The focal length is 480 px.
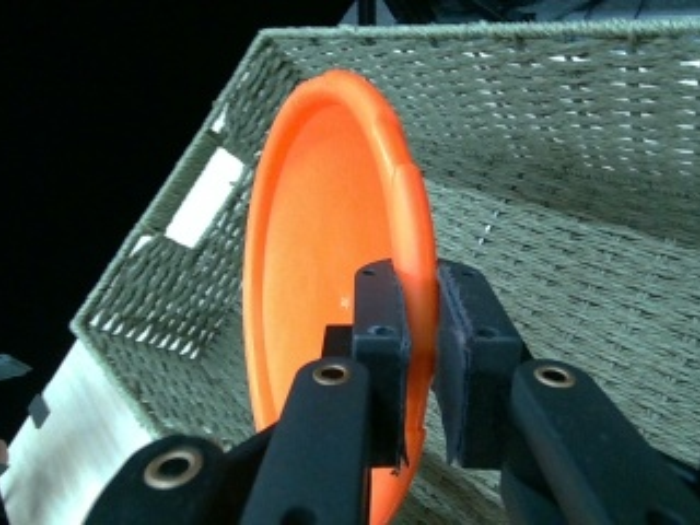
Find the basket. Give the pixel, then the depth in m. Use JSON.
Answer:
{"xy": [668, 165], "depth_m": 0.238}

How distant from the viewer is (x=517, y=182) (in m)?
0.312

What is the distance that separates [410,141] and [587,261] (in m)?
0.174

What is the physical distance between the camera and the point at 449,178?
0.346 metres

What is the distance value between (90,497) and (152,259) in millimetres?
252

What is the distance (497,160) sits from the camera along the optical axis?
0.328 meters

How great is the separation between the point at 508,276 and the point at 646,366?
89 mm

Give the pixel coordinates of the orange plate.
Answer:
(324, 217)

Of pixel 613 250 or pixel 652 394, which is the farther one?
pixel 613 250

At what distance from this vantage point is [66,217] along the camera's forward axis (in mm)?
693

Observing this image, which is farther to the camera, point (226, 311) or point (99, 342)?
point (226, 311)

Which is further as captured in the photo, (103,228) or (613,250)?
(103,228)

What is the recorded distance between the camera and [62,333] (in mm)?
725

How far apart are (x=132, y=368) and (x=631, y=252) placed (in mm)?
309

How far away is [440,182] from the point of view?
1.146ft

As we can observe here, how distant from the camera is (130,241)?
344mm

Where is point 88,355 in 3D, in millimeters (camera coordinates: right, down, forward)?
(-295, 105, 545)

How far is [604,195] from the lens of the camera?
0.904ft

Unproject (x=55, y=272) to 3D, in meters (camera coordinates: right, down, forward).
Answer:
(-0.425, 0.014, 0.699)
